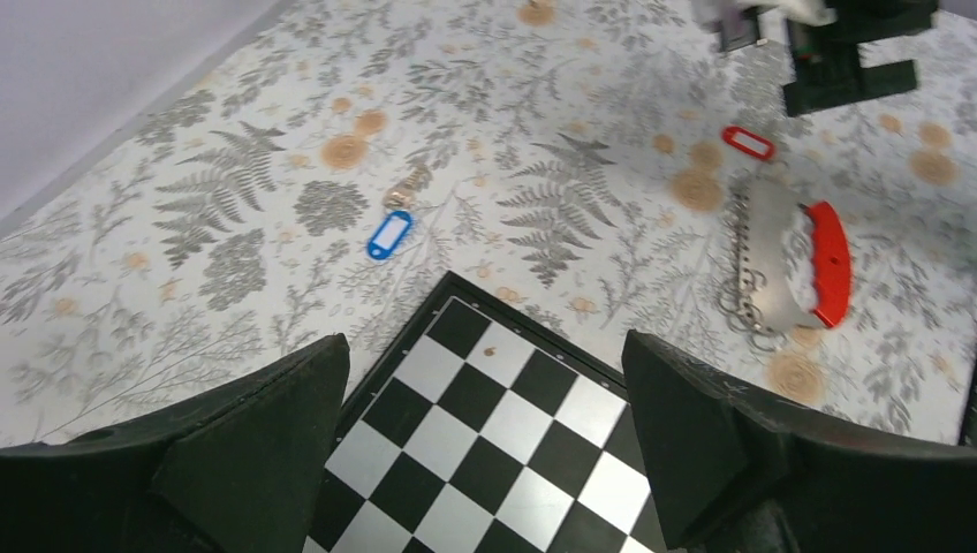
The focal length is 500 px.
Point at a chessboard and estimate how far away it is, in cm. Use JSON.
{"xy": [483, 463], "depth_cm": 31.3}
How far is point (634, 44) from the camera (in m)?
0.510
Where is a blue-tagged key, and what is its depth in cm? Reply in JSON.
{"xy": [388, 236], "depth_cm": 40.8}
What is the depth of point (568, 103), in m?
0.475
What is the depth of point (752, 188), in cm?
43.1
